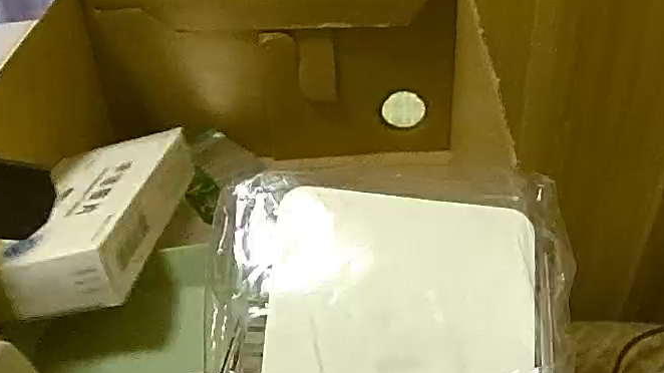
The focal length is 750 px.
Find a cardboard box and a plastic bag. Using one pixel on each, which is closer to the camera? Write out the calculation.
Cardboard box: pixel (290, 58), depth ≈ 39.3 cm
Plastic bag: pixel (385, 312), depth ≈ 13.2 cm
Depths: 13.2 < 39.3
Answer: plastic bag
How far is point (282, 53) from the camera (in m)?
0.392
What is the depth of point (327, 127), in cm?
42.6
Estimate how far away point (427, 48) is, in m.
0.392
